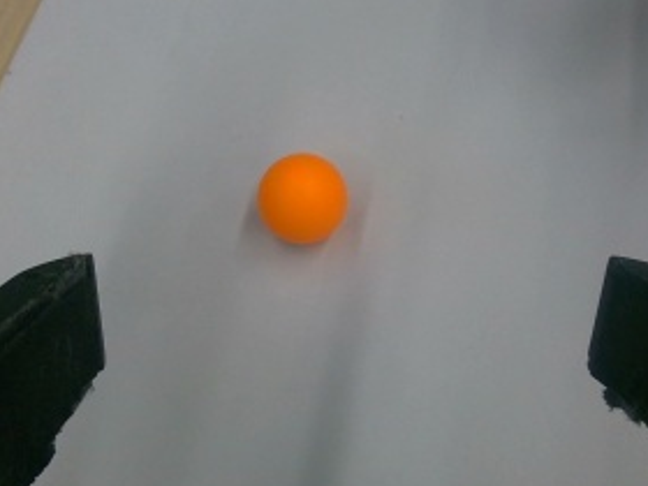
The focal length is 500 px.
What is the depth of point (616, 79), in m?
0.247
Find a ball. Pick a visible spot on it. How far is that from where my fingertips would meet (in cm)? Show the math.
Where the fingertips would meet: at (343, 271), depth ≈ 11.4 cm
Ball: at (304, 197), depth ≈ 21.3 cm
Ahead = object depth − fingertip depth = 21.3 − 11.4 = 9.9 cm
Right of the fingertips ≈ -0.8 cm
Down from the fingertips ≈ -2.5 cm
Straight-line distance = √(ahead² + right² + down²) = √(9.9² + (-0.8)² + (-2.5)²) = 10.2 cm
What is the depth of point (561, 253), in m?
0.223
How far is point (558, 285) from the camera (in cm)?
21.8
